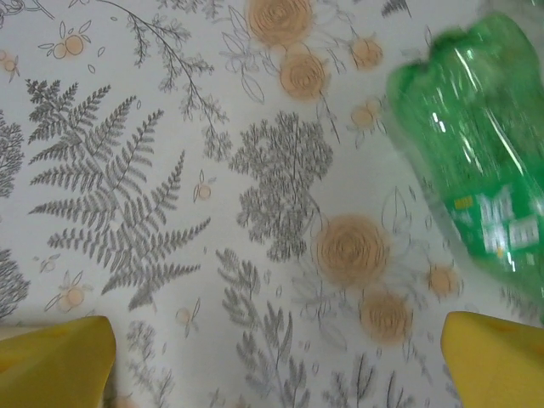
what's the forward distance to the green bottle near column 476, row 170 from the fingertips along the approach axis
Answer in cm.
7

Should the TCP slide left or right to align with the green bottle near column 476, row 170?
right

